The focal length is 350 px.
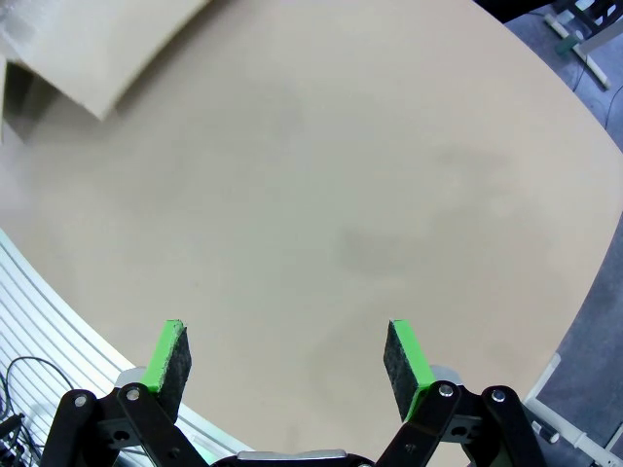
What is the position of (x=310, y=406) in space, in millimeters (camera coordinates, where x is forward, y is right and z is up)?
(352, -2, -179)

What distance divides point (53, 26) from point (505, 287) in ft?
1.960

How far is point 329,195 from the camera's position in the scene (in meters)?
0.345

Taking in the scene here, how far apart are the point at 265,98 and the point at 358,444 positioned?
0.391 m

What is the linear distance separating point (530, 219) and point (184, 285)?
1.279ft

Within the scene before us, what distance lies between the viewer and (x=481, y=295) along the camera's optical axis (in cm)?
35.5

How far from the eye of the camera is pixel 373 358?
352 mm

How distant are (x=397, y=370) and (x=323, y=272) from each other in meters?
0.227

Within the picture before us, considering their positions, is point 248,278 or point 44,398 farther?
point 44,398

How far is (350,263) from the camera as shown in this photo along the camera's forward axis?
348 mm

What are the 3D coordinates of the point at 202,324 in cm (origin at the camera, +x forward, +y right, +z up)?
(34.5, -11.2, -8.7)

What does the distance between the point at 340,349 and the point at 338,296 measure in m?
0.057

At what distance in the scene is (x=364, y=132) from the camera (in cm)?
34.4

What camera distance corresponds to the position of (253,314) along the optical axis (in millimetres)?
347

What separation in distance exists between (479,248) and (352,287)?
14.6 centimetres

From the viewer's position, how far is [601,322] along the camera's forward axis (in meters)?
1.271

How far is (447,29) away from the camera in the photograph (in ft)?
1.131

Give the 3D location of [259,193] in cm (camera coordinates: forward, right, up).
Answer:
(34.2, -5.2, 4.7)

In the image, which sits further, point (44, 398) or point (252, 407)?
point (44, 398)

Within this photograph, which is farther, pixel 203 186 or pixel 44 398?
pixel 44 398

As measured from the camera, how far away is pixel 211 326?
1.134 ft
